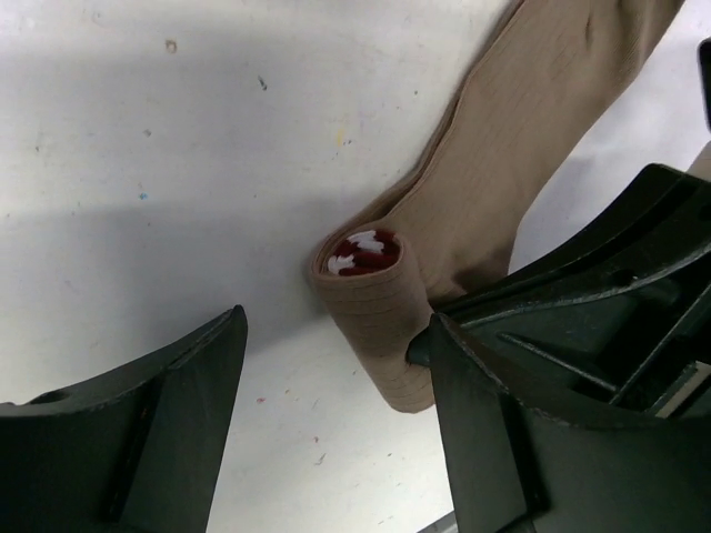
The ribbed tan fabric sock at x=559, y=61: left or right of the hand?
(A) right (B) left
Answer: A
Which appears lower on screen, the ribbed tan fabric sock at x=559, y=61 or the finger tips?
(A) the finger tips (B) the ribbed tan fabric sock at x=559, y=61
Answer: A
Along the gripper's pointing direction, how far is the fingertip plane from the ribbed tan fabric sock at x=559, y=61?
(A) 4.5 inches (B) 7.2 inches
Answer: A
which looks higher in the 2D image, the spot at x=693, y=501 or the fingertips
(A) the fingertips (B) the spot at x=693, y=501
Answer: A
